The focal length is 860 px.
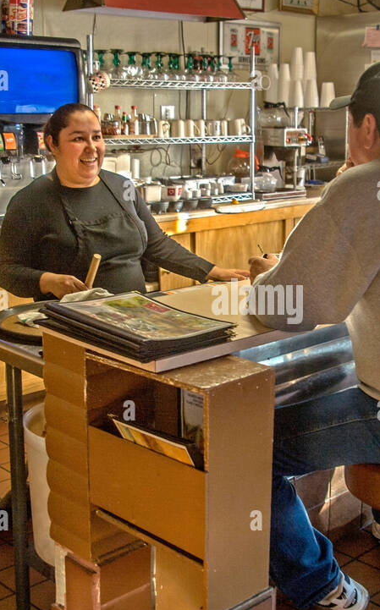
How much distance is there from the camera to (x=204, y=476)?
183cm

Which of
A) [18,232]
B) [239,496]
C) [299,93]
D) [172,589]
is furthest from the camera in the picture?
[299,93]

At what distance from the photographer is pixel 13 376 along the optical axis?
8.92 ft

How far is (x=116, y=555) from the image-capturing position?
2237 millimetres

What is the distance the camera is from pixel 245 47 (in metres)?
7.40

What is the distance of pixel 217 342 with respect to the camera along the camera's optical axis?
6.55 feet

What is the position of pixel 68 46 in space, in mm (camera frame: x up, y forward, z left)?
(1530, 5274, 717)

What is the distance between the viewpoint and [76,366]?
2.16m

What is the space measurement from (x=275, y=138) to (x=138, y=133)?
1.57 m

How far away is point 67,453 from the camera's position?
2260mm

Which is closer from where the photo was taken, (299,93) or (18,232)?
(18,232)

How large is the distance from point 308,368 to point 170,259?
1.03 meters

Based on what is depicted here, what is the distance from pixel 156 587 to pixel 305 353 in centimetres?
84

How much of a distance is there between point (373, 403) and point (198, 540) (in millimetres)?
654

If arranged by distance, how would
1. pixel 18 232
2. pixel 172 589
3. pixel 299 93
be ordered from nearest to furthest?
pixel 172 589
pixel 18 232
pixel 299 93

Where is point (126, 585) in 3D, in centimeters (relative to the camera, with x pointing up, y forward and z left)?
(-75, 229, 17)

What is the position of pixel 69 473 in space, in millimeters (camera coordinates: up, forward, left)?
(-437, 2249, 310)

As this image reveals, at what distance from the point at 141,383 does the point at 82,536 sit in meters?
0.42

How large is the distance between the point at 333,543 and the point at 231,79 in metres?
4.66

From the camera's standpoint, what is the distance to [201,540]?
1.87 metres

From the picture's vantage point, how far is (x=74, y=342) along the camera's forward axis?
2120 mm

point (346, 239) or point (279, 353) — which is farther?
point (279, 353)

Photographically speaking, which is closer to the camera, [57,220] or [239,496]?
[239,496]
